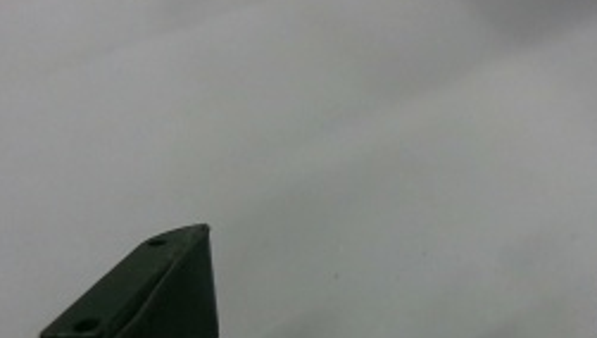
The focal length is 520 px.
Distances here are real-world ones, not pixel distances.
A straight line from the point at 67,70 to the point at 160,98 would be 1.4 inches long.
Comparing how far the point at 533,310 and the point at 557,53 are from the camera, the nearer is the point at 533,310.
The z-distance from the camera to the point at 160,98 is 6.8 inches.
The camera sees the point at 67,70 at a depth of 7.3 inches.
